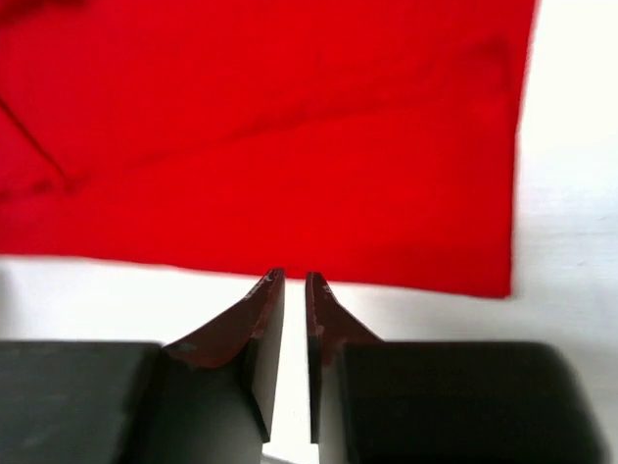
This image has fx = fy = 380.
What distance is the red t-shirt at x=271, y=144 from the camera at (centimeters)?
25.4 cm
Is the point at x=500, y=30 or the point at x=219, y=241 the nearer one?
the point at x=500, y=30
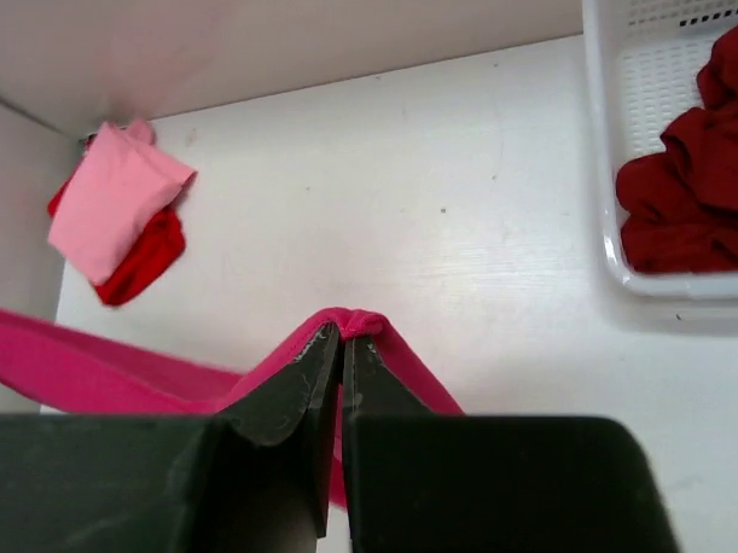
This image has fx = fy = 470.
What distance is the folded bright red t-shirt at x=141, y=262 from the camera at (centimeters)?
76.0 cm
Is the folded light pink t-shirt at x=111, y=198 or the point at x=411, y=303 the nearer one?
the point at x=411, y=303
